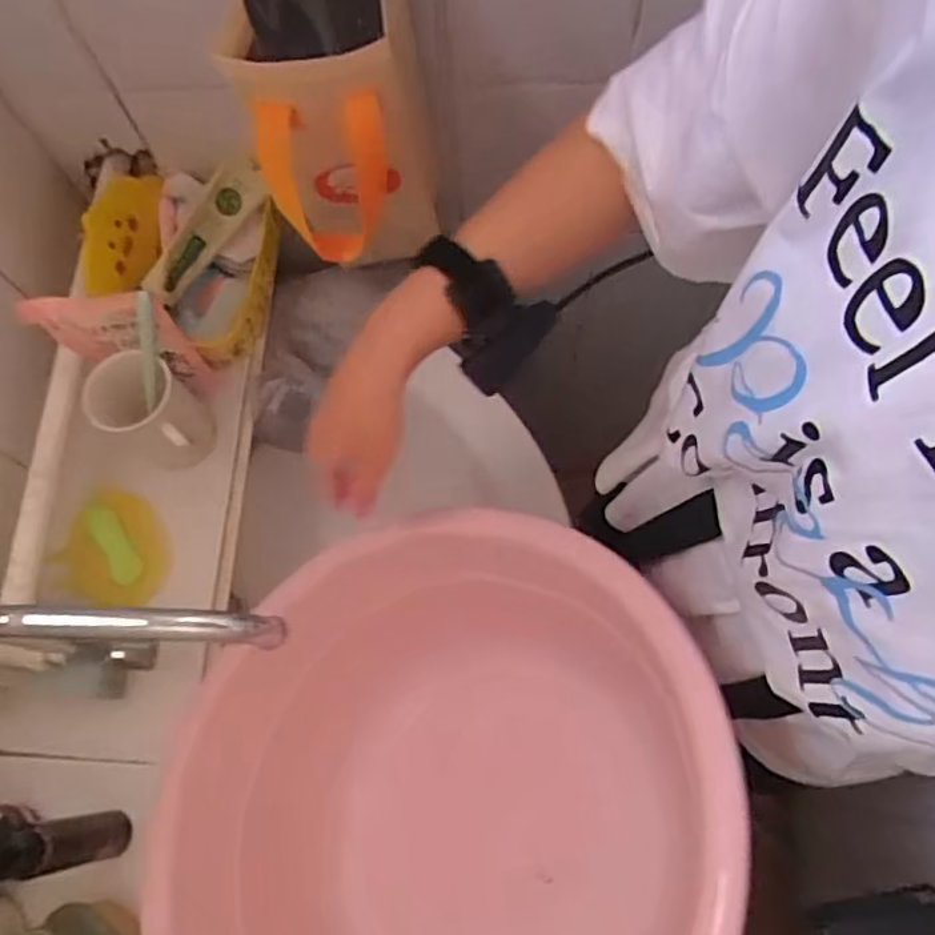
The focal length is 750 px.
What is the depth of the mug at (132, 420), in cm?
68.5
